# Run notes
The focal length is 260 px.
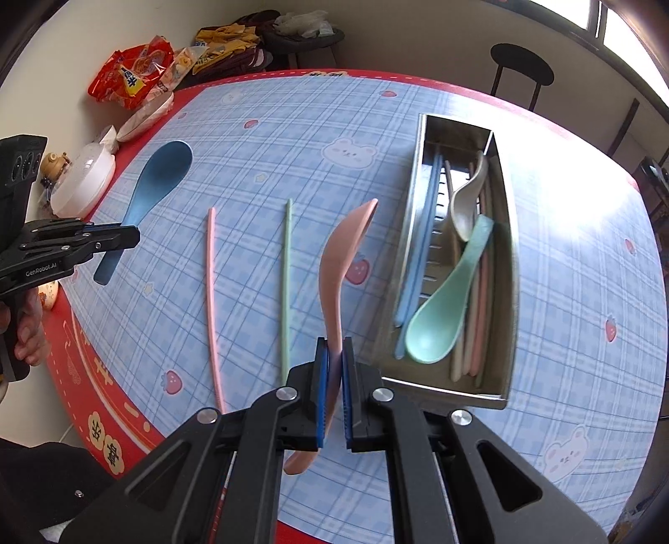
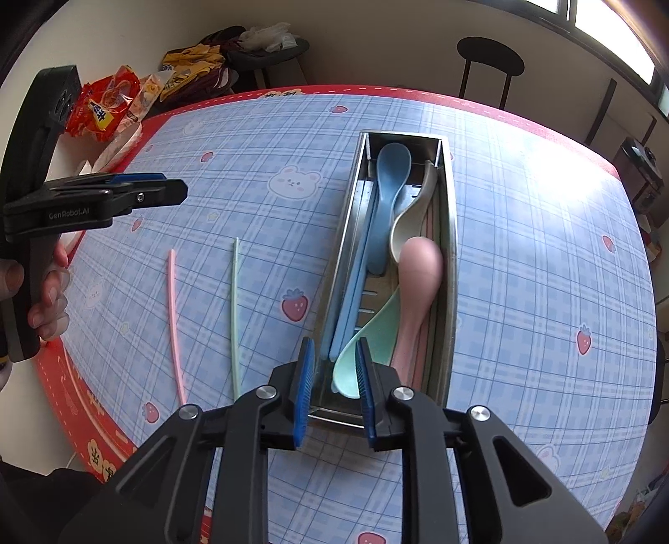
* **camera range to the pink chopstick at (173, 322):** 9.4 inches.
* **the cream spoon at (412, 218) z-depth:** 8.9 inches.
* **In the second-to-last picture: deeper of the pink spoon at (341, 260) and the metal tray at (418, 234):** The metal tray.
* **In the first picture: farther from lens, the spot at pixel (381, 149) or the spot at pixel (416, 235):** The spot at pixel (381, 149).
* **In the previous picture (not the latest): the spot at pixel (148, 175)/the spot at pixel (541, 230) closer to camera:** The spot at pixel (148, 175).
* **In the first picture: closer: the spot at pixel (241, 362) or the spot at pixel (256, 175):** The spot at pixel (241, 362).
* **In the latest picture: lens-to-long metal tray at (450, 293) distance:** 6.6 inches.
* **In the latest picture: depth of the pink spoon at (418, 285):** 7.2 inches.
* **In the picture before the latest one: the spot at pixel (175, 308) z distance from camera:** 9.2 inches.
